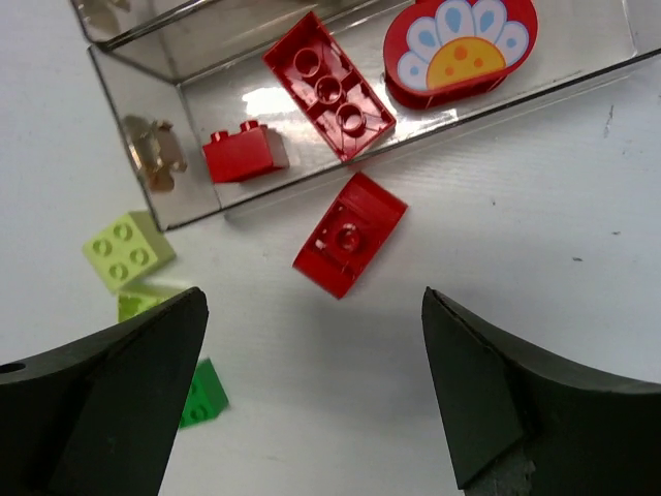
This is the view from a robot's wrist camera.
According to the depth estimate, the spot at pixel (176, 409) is 12 cm from the camera.
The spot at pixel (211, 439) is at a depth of 26 cm.
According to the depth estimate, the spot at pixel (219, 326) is 24 cm from the camera.
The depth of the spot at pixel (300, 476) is 25 cm.
